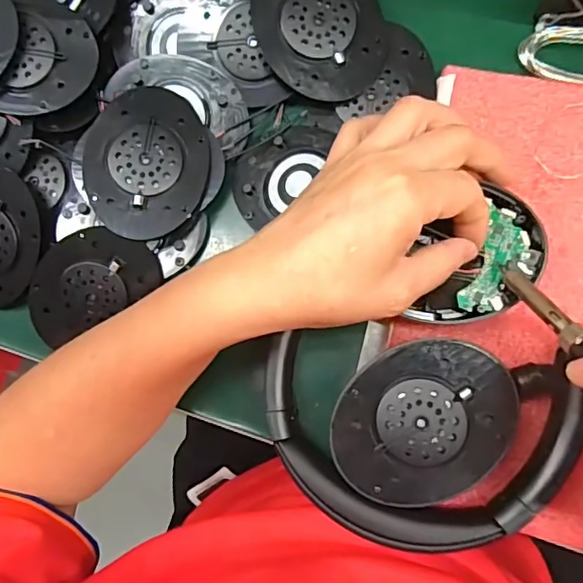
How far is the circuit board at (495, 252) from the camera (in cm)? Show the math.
Endpoints: (511, 213), (477, 314)
True span ≈ 5.3 cm
Span in pixels = √((511 − 477)² + (314 − 213)²) = 107 px
Focal length ≈ 550 px
Depth = focal length × true span / span in pixels = 550 × 5.3 / 107 = 27.2 cm
